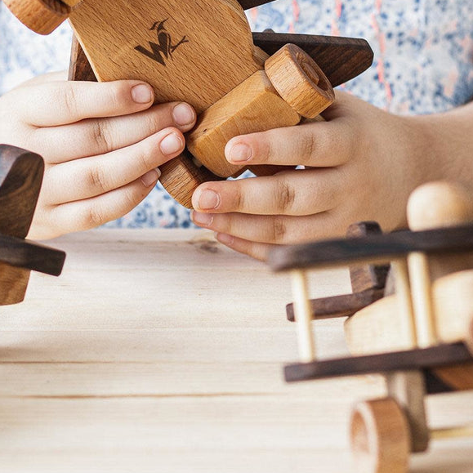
Quick one: the wooden dowel at (421, 300) nearer the lens than point (13, 254)? Yes or no?
Yes.

Quick one: point (95, 142) nearer the lens than point (10, 423)? Yes or no?
No.

Let me know the depth of point (109, 40). Use centimetres. A rough figure will do.
It's about 57 centimeters away.

Tell me the distance between the wooden dowel at (421, 300) and point (109, 40). Use centimetres. A rough figure will do.
Roughly 20 centimeters.

